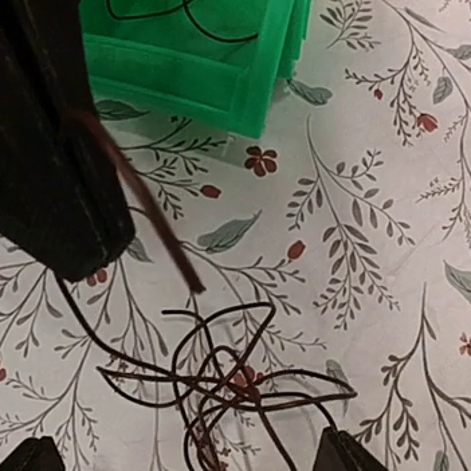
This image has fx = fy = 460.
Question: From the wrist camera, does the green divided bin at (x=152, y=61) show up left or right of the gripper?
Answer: left

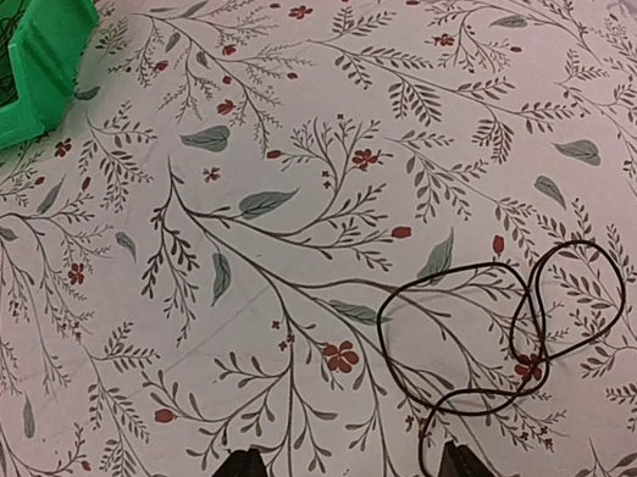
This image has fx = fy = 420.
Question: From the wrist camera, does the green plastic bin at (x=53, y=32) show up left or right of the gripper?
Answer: left

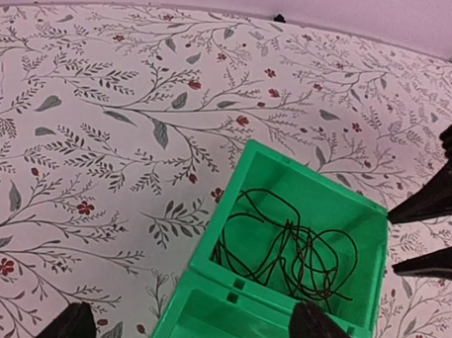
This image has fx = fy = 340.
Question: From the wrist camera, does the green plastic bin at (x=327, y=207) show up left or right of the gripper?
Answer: right

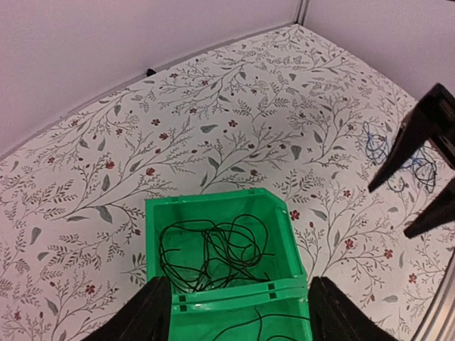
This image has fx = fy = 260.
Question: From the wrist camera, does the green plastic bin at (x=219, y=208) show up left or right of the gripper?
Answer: left

